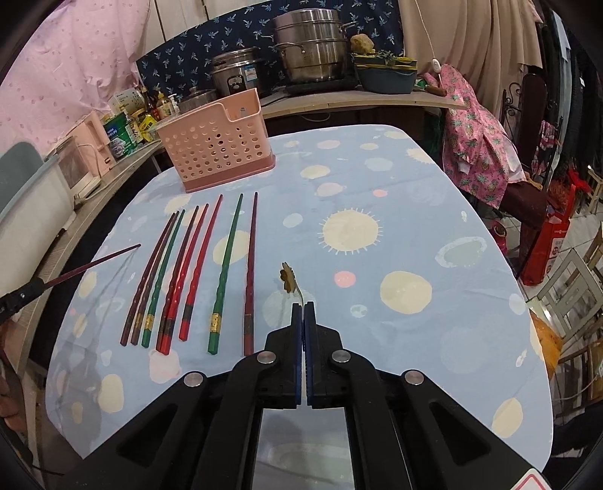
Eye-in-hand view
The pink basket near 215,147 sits 348 millimetres from the camera.
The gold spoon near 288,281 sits 215 millimetres from the camera.
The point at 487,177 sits 678 millimetres from the camera.
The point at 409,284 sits 194 millimetres from the camera.
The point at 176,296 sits 231 millimetres from the camera.
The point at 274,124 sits 692 millimetres from the camera.
